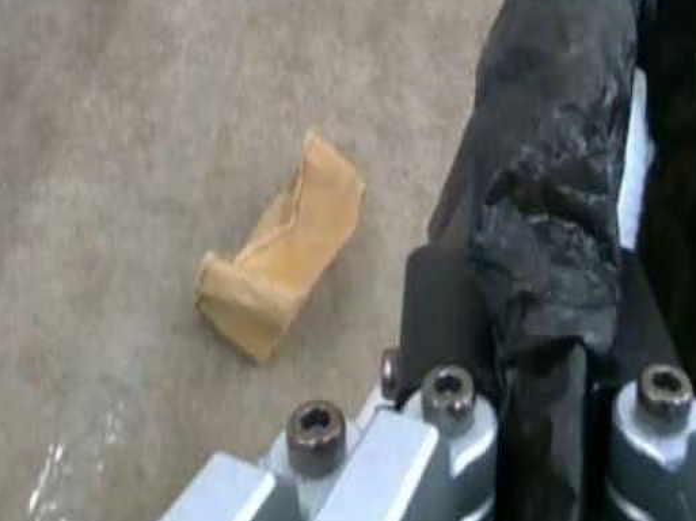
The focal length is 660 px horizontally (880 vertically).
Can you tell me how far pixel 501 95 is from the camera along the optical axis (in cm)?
11.9

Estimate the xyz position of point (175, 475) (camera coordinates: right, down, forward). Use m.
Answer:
(-0.129, 0.124, 0.538)

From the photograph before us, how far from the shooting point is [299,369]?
23.70 inches

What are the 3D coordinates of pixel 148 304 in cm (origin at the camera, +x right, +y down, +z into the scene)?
(-16.9, 2.8, 60.5)

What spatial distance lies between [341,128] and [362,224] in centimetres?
10.7

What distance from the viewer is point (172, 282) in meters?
0.621

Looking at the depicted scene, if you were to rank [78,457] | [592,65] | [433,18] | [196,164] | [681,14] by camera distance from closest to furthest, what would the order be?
[592,65] < [681,14] < [78,457] < [196,164] < [433,18]

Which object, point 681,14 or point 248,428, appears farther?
point 248,428

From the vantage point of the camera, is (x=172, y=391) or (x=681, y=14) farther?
(x=172, y=391)

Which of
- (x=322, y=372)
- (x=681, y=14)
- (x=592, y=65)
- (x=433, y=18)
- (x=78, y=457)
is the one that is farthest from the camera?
(x=433, y=18)

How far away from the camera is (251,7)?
0.826m

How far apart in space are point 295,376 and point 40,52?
1.223 ft

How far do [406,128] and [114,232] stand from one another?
331 millimetres

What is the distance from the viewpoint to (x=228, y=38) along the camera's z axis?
0.790 m

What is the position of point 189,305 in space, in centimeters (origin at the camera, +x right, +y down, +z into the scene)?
(-13.7, 2.9, 61.3)

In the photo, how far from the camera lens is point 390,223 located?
706 millimetres

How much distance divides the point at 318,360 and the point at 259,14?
0.367 m

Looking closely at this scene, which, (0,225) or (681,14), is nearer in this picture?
(681,14)

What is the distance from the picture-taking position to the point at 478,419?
0.321ft

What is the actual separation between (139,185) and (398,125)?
11.39 inches

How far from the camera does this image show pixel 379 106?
79.1cm

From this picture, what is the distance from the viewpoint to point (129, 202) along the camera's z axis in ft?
2.141

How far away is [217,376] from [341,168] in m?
0.173
